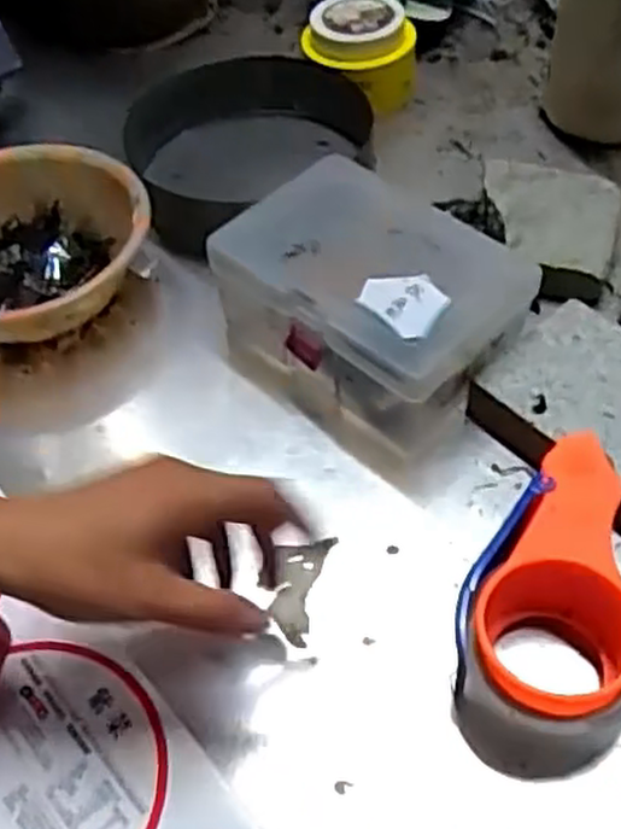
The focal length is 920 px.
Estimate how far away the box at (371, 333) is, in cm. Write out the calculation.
Endpoints: (207, 240), (466, 397)
Actual span: about 19.7 cm
Span in the image = sqrt((466 - 207)^2 + (397 - 240)^2) = 303 px
Depth = focal length * actual span / span in the image = 920 * 19.7 / 303 = 59.8 cm
